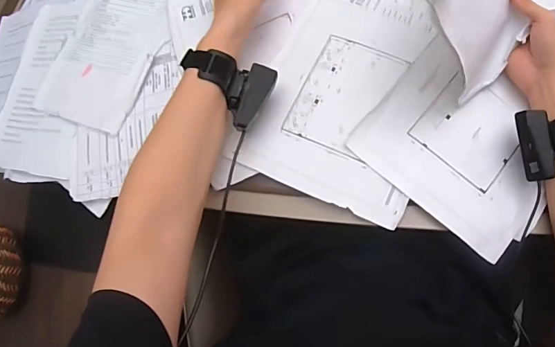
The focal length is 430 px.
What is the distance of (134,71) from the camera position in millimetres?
532

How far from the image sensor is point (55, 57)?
1.880 feet

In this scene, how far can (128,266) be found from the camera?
0.315 meters

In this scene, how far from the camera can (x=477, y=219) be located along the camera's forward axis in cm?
40.3

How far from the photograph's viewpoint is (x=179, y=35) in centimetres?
54.2

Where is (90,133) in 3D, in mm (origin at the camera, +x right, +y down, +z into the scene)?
(-246, -49, 518)

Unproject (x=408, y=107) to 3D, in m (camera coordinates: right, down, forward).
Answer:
(0.142, -0.073, 0.446)

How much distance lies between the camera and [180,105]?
0.390 meters

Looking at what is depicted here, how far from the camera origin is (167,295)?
0.324 metres

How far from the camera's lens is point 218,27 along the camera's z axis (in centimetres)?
42.4

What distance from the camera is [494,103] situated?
42.3cm
